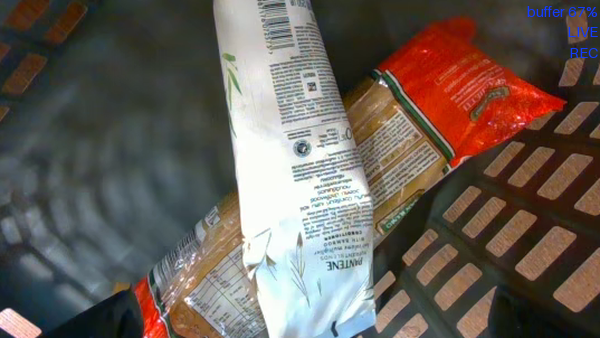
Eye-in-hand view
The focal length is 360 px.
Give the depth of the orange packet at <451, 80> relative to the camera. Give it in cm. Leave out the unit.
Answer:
18.0
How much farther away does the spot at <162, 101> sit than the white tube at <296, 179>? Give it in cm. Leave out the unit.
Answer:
5.5
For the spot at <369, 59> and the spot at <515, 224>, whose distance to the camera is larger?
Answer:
spot at <369, 59>
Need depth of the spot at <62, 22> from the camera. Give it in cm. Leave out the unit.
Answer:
20.1
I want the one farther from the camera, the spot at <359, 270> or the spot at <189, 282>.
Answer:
spot at <189, 282>
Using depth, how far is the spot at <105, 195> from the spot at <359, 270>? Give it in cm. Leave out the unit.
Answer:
17.1
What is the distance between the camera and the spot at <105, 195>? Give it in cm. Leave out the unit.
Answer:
24.0
